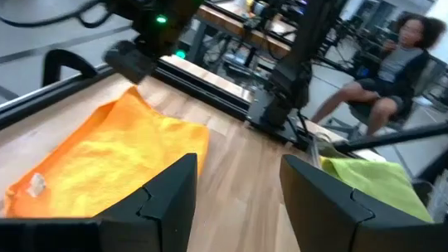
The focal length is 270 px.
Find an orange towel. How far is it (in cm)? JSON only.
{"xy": [109, 164], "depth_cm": 38.2}
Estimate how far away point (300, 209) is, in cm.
8.5
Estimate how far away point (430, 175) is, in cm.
56.7
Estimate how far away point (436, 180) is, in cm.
55.9
